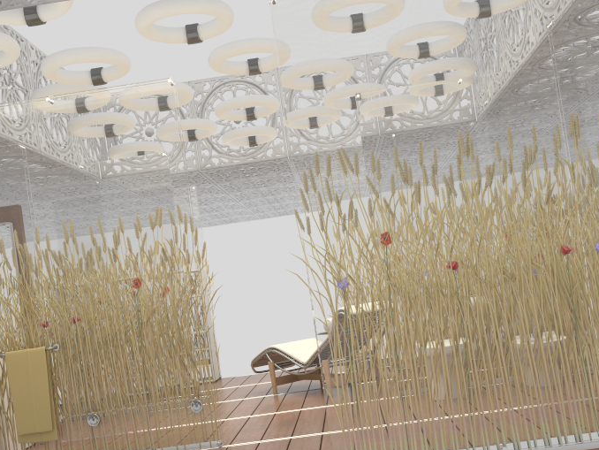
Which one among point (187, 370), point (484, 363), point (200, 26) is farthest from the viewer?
point (200, 26)

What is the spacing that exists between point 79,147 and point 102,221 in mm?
550

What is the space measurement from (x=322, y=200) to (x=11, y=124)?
8.70 ft

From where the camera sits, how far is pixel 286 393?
7.85m

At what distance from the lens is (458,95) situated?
419 cm

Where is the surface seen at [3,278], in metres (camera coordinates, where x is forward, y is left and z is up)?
(5.54, 2.08, -0.38)

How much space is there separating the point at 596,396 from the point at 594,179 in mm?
1137

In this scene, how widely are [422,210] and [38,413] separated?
10.0 ft

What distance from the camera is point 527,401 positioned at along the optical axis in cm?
405

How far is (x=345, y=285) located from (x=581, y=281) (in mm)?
1235

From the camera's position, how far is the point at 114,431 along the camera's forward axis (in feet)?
17.7

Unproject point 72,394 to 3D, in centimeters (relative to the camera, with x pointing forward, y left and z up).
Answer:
(544, 158, -119)

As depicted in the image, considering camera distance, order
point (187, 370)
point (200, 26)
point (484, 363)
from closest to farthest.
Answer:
1. point (484, 363)
2. point (187, 370)
3. point (200, 26)

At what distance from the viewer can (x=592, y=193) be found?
4114 mm

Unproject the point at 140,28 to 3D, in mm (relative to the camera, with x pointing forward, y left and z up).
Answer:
(5677, 1128, 1392)

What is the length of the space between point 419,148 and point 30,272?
2.96m

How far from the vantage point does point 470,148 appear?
417 centimetres

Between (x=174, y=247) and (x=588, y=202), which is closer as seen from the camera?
(x=588, y=202)

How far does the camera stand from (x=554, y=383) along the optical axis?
4046 millimetres

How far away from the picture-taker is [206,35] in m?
6.02

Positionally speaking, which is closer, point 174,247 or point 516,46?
point 516,46

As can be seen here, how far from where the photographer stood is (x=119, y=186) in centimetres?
554

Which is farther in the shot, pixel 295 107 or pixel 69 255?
pixel 69 255
